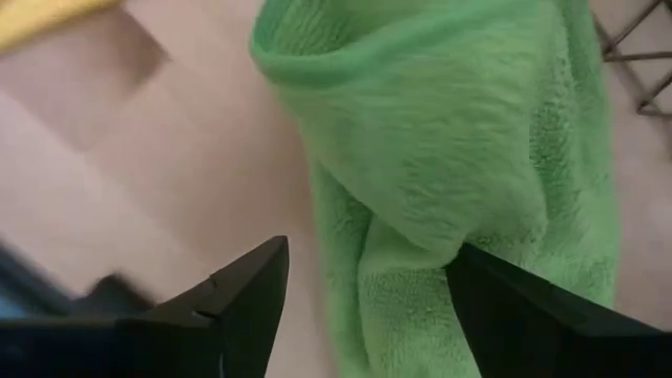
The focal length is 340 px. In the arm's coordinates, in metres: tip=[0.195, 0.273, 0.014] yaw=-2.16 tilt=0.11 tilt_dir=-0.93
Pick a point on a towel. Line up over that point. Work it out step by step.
Towel: pixel (442, 95)
Spot straight below the gripper: (371, 247)
Error right in the picture: about 0.014 m
Error up in the picture: about 0.047 m
Picture right, in the arm's axes = (cos(yaw), sin(yaw)) = (cos(-2.16), sin(-2.16)) = (-0.556, -0.831)
Picture up, in the arm's axes = (-sin(yaw), cos(yaw)) = (0.831, -0.556)
Move = error right * picture right + error up * picture up = 0.014 * (-0.556, -0.831) + 0.047 * (0.831, -0.556) = (0.031, -0.038) m
Target = tip + move = (0.195, 0.273) + (0.031, -0.038) = (0.226, 0.235) m
Length of the move = sqrt(0.031^2 + (-0.038)^2) = 0.049 m
Lined up before the move (within 0.02 m)? 0.049 >= 0.02, so no
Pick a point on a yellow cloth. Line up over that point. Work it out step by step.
Yellow cloth: pixel (28, 16)
Spot straight below the gripper: (371, 247)
Error right in the picture: about -0.108 m
Error up in the picture: about 0.071 m
Picture right, in the arm's axes = (cos(yaw), sin(yaw)) = (cos(-2.16), sin(-2.16)) = (-0.556, -0.831)
Picture up, in the arm's axes = (-sin(yaw), cos(yaw)) = (0.831, -0.556)
Move = error right * picture right + error up * picture up = -0.108 * (-0.556, -0.831) + 0.071 * (0.831, -0.556) = (0.119, 0.050) m
Target = tip + move = (0.195, 0.273) + (0.119, 0.050) = (0.314, 0.323) m
Length of the move = sqrt(0.119^2 + 0.050^2) = 0.129 m
Lined up before the move (within 0.02 m)? 0.129 >= 0.02, so no
